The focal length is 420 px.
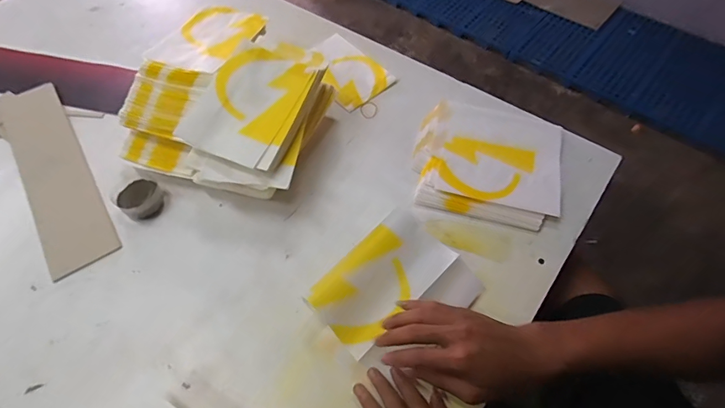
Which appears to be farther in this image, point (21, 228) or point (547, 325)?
point (21, 228)

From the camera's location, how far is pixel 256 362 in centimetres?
49.8

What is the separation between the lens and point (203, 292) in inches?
21.52

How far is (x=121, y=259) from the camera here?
57.7 cm

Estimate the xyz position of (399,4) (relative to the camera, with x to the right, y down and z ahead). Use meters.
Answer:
(0.188, -1.021, 2.160)

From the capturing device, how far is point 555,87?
1799 mm

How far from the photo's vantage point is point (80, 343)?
51.6cm

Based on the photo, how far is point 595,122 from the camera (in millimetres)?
1724

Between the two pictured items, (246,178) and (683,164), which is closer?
(246,178)

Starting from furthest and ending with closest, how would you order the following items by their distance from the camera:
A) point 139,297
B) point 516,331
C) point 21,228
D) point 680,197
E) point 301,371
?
point 680,197
point 21,228
point 139,297
point 301,371
point 516,331

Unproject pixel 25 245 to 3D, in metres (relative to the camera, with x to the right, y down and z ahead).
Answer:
(-0.473, 0.059, 0.593)

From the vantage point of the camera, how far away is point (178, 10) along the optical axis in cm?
90.6

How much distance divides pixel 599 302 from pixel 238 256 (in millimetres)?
521

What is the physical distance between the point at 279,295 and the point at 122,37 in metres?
0.689

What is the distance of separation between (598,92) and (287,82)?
63.78 inches

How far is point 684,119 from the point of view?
1.703 metres

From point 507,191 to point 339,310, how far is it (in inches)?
11.73

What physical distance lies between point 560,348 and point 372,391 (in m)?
0.203

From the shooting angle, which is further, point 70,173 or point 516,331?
point 70,173

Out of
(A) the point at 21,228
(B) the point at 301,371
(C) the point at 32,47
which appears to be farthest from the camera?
(C) the point at 32,47

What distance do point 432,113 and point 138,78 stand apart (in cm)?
44.6

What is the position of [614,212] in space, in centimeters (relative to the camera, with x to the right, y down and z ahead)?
(84.1, 2.7, 140.9)

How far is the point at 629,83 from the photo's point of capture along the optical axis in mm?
1778
